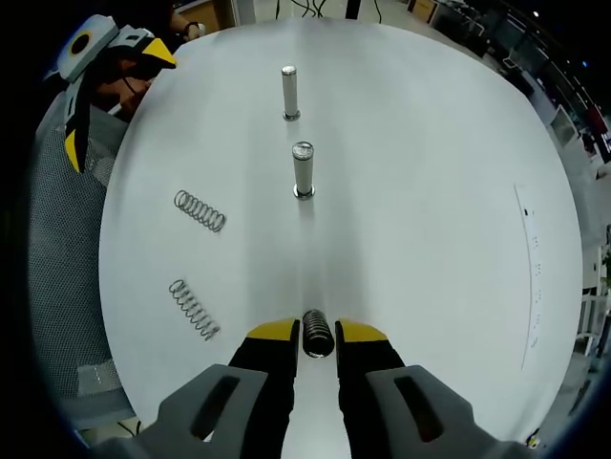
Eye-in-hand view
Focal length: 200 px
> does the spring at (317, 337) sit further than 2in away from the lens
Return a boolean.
true
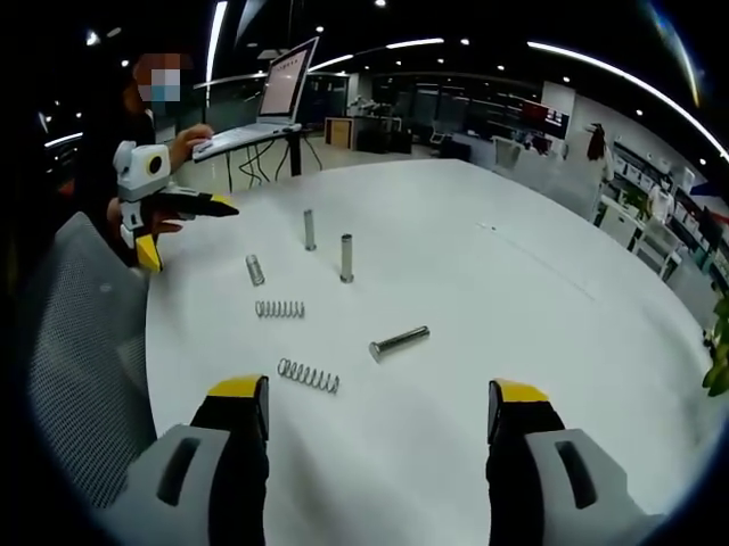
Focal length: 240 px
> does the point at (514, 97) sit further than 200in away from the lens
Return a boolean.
false
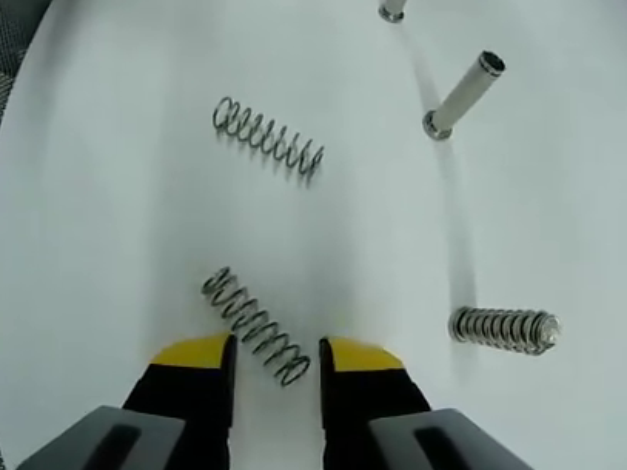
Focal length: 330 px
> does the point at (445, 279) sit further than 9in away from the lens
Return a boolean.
false
